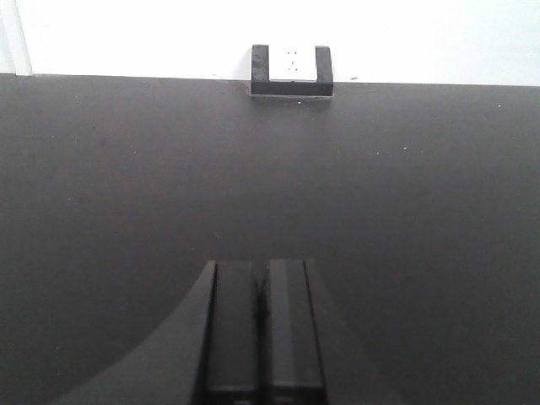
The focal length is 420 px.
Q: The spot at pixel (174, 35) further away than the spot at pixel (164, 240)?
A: Yes.
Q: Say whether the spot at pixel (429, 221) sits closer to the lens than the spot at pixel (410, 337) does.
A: No.
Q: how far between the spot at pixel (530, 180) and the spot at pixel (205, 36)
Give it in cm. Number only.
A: 58.0
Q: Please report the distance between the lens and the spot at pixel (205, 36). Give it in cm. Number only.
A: 78.2
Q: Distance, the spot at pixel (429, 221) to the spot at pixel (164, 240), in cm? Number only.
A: 25.6
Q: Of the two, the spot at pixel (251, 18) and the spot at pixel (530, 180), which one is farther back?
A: spot at pixel (251, 18)
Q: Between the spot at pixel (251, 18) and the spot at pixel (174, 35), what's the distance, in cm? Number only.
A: 14.8
